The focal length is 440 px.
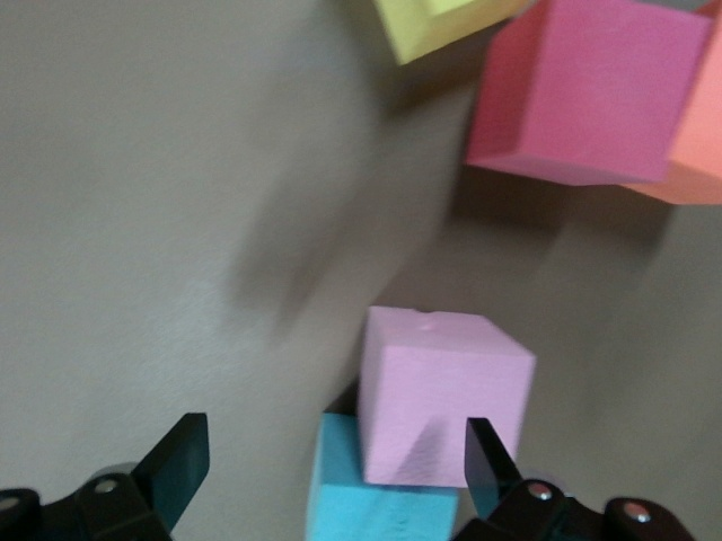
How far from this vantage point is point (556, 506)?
9.9 centimetres

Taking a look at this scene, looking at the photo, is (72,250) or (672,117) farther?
(72,250)

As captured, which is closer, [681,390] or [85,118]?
[85,118]

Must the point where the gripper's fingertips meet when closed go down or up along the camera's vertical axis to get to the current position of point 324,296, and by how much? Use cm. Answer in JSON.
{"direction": "up", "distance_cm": 5.1}

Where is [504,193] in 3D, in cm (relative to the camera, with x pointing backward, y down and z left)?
(-22.2, -4.2, -7.1)

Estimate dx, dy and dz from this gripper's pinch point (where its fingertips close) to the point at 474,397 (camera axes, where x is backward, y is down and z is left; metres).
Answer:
(-0.007, -0.014, -0.053)

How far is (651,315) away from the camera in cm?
24.1

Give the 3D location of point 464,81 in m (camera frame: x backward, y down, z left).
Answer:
(-0.211, -0.094, -0.048)

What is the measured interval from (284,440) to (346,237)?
0.374ft

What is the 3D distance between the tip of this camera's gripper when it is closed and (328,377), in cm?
6.7

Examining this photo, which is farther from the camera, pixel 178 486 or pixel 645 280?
pixel 645 280

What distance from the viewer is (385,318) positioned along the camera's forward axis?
0.205 m

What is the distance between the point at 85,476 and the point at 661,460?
0.326m

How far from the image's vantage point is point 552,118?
0.519 feet

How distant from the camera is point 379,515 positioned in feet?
0.589

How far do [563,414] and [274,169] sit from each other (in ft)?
0.677

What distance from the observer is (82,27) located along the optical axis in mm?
191

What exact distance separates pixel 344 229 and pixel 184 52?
0.108 meters

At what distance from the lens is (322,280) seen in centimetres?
22.1

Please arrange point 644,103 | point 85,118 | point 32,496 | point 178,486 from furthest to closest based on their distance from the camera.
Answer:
point 85,118 → point 644,103 → point 178,486 → point 32,496

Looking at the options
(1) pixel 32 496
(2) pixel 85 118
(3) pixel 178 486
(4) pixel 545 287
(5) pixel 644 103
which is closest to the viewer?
(1) pixel 32 496

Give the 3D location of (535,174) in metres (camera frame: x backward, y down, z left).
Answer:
(-0.207, -0.048, -0.081)

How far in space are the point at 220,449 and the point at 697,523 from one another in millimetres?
292

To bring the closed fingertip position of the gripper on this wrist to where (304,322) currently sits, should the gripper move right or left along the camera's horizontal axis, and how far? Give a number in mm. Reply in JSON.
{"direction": "left", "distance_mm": 21}

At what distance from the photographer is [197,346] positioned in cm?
22.1

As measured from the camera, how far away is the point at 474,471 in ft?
0.451

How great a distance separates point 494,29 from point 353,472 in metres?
0.214
